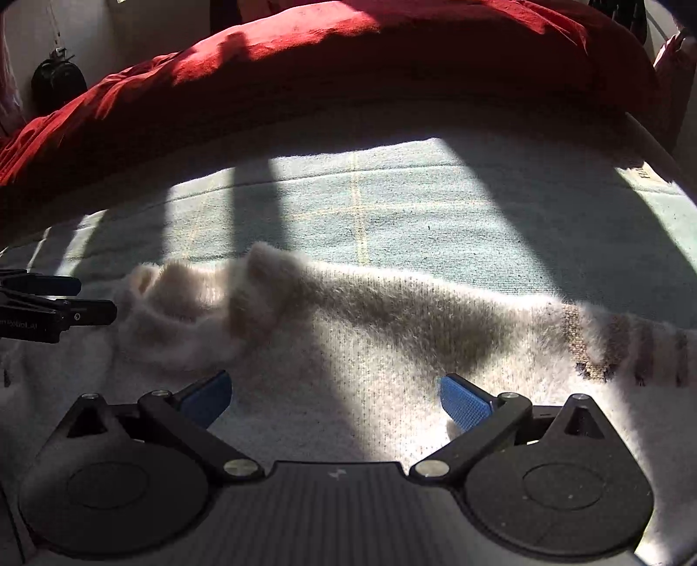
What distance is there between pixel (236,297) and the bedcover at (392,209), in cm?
About 14 cm.
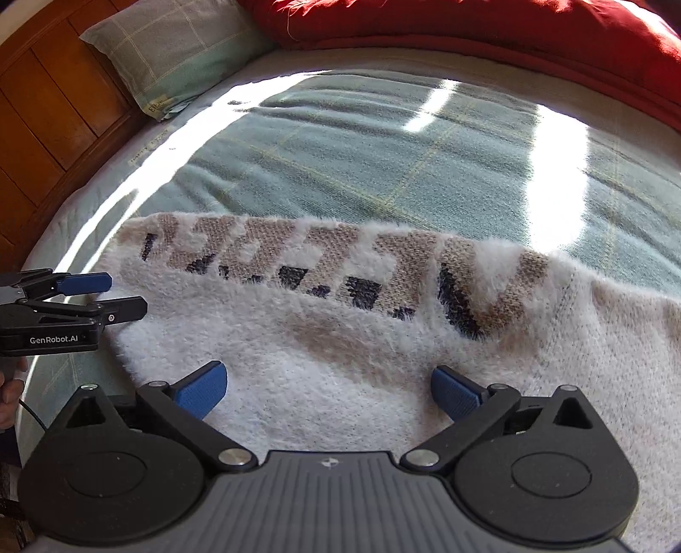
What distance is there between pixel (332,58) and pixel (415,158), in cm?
About 40 cm.
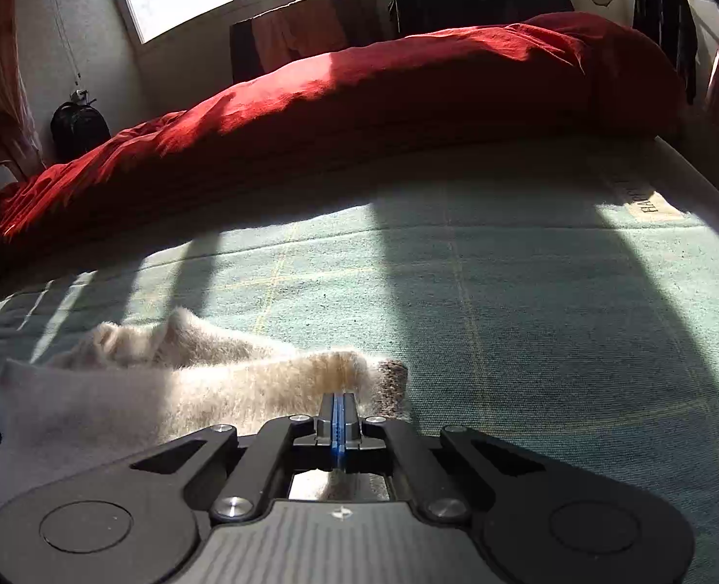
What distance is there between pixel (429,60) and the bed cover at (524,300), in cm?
About 38 cm.
